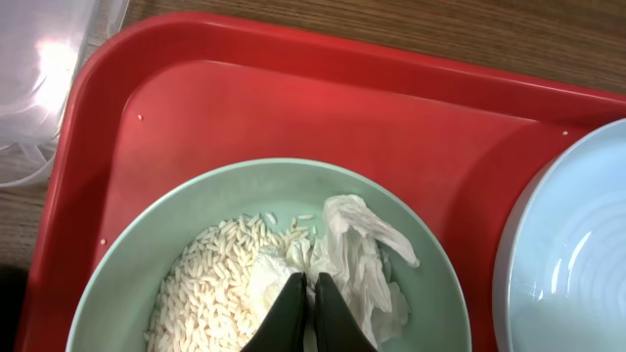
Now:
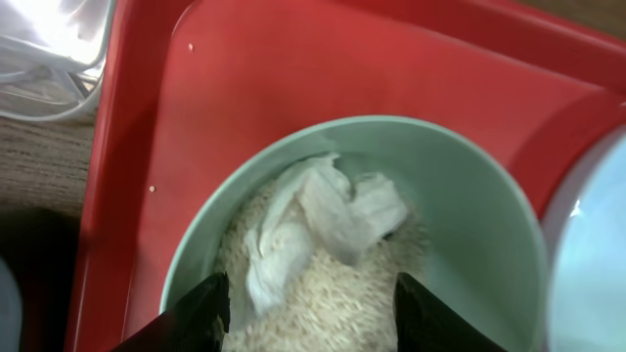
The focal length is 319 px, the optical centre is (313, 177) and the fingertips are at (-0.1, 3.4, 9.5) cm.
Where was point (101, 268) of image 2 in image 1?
[46, 317]
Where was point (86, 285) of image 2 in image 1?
[28, 337]
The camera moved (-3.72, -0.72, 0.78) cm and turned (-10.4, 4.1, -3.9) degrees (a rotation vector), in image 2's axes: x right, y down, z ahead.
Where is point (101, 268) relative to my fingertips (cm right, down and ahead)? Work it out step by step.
Match in image 1: (46, 317)
Lens distortion: small
Without the rotation = (46, 317) rotated by (10.4, -4.1, 3.9) degrees = (15, 240)
Disparity in x = 15 − 101 = -86 px
Pixels from centre = 15 − 313 = -298 px
Depth = (focal length × move right − pixels from centre × move ahead) ÷ disparity = (319 × (-3.72) − (-298) × 0.78) ÷ (-86) = (-1186.68 − (-232.44)) ÷ (-86) = -954.24 ÷ (-86) = 11.1 cm
Right of the camera = (x − centre x) × depth ÷ focal length = (101 − 313) × 11.1 ÷ 319 = -7.4 cm
Down from the camera = (y − centre y) × depth ÷ focal length = (268 − 177) × 11.1 ÷ 319 = 3.2 cm
From the fingertips = (right, down, depth) − fingertips = (-7.4, 3.2, 11.1) − (-0.1, 3.4, 9.5) = (-7.3, -0.2, 1.6) cm
Between the fingers? no
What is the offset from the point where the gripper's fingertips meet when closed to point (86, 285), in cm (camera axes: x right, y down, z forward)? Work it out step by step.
Match in image 1: (28, 337)
Lens distortion: small
Without the rotation = (28, 337) rotated by (10.4, -4.1, 3.9) degrees = (-3, 258)
Disparity in x = -3 − 86 = -89 px
Pixels from centre = -3 − 313 = -316 px
Depth = (focal length × move right − pixels from centre × move ahead) ÷ disparity = (319 × (-3.72) − (-316) × 0.78) ÷ (-89) = (-1186.68 − (-246.48)) ÷ (-89) = -940.2 ÷ (-89) = 10.6 cm
Right of the camera ≈ -7.7 cm
Down from the camera ≈ 3.6 cm
From the fingertips = (right, down, depth) − fingertips = (-7.7, 3.6, 10.6) − (-0.1, 3.4, 9.5) = (-7.6, 0.2, 1.1) cm
Between the fingers? no
